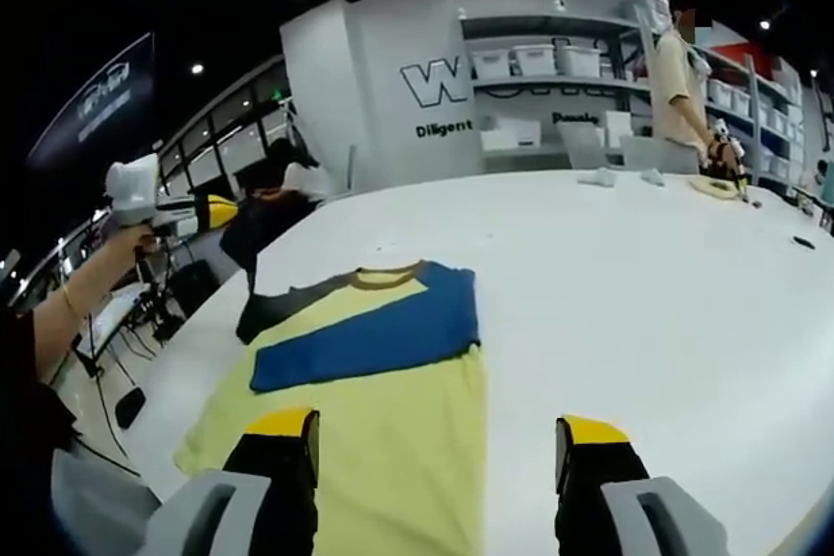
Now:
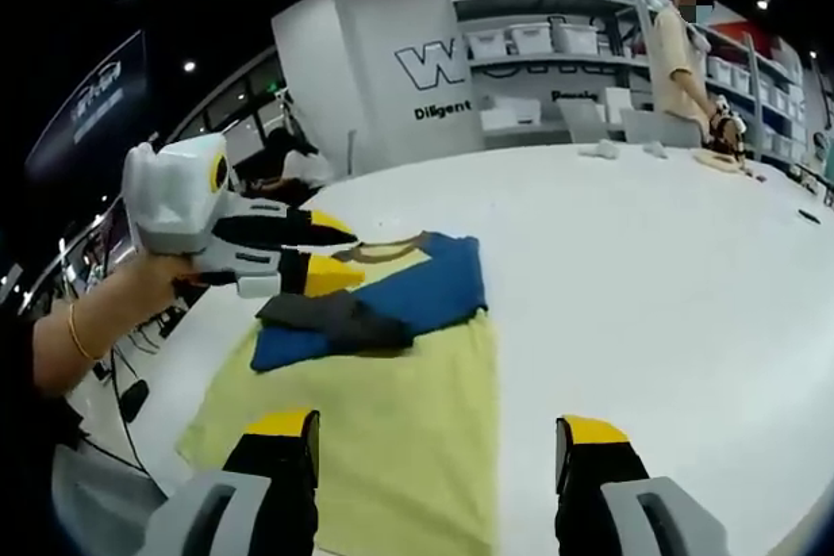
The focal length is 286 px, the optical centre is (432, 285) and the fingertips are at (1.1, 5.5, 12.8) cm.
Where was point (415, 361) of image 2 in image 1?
[409, 392]
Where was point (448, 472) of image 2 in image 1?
[437, 497]
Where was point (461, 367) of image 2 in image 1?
[453, 400]
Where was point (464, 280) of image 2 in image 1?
[458, 314]
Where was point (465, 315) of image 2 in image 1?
[459, 350]
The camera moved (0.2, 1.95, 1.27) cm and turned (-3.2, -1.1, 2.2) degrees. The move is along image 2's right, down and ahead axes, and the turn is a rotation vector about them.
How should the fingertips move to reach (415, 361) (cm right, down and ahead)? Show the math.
Same point in image 1: (409, 392)
Lens distortion: too large to triangulate
Depth ~ 26.1 cm
Right of the camera ~ -1.5 cm
Down from the camera ~ 7.1 cm
From the fingertips = (right, down, depth) - fingertips = (-1.5, 7.1, 26.1) - (1.1, 5.5, 12.8) = (-2.6, 1.6, 13.3) cm
Would the fingertips close on that exact spot? no
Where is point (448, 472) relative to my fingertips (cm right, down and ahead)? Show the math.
Same point in image 1: (437, 497)
Lens distortion: too large to triangulate
Depth ~ 16.8 cm
Right of the camera ~ 1.1 cm
Down from the camera ~ 13.0 cm
From the fingertips = (right, down, depth) - fingertips = (1.1, 13.0, 16.8) - (1.1, 5.5, 12.8) = (0.0, 7.5, 4.0) cm
Would the fingertips close on that exact spot? no
